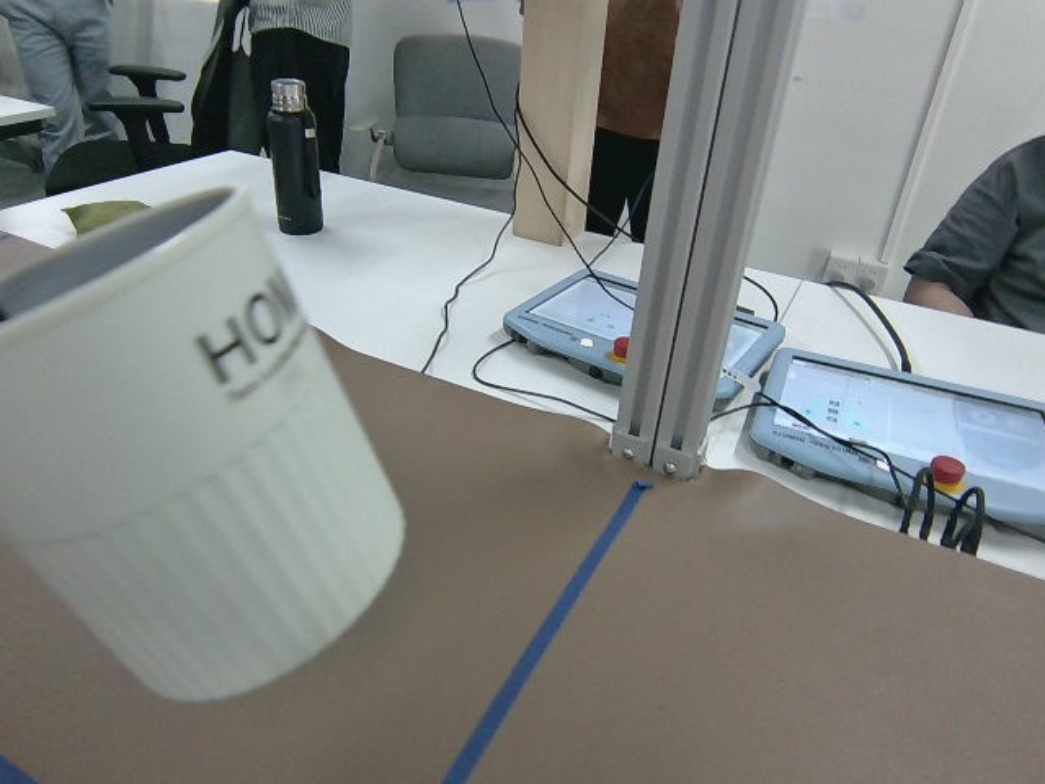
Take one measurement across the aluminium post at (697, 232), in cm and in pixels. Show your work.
Real span ≈ 6.4 cm
Edges: (649, 224), (752, 241)
Apparent span = √((752 − 649)² + (241 − 224)²) = 104 px
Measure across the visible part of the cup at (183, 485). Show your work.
Real span ≈ 10.7 cm
Edges: (65, 247), (279, 676)
Apparent span = √((279 − 65)² + (676 − 247)²) = 479 px
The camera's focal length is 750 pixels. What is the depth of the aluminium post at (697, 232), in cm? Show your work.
Distance = focal length × real span / apparent span = 750 × 6.4 / 104 = 46.2 cm
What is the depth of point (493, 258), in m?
1.17
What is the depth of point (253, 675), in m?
0.16
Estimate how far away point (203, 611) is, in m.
0.15
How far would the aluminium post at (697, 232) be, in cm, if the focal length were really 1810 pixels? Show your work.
Distance = focal length × real span / apparent span = 1810 × 6.4 / 104 = 111.4 cm
